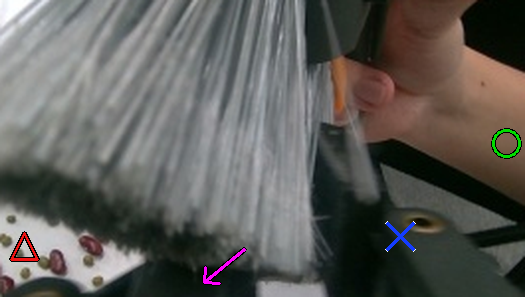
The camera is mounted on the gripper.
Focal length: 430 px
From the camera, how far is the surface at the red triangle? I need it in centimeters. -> 22.3 cm
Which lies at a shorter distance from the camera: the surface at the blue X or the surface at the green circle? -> the surface at the blue X
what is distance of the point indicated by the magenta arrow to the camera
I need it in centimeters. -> 6.4 cm
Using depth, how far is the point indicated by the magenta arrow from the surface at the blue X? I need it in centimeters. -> 3.3 cm
